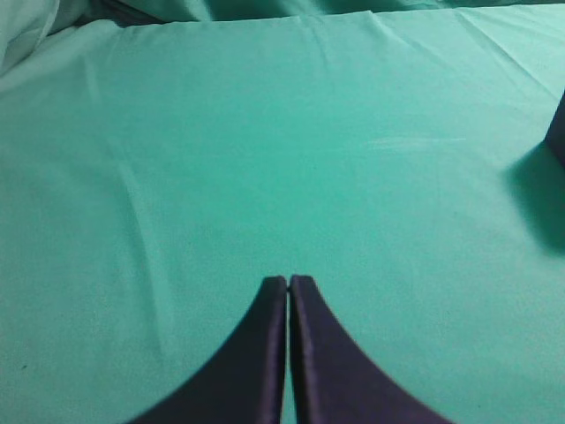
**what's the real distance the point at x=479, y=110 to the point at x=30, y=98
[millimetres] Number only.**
459

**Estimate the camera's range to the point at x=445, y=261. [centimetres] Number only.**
29.1

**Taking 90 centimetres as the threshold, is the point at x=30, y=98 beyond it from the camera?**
no

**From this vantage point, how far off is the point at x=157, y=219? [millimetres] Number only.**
335

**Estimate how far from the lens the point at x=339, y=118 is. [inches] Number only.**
16.5

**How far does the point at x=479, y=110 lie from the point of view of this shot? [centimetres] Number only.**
42.1

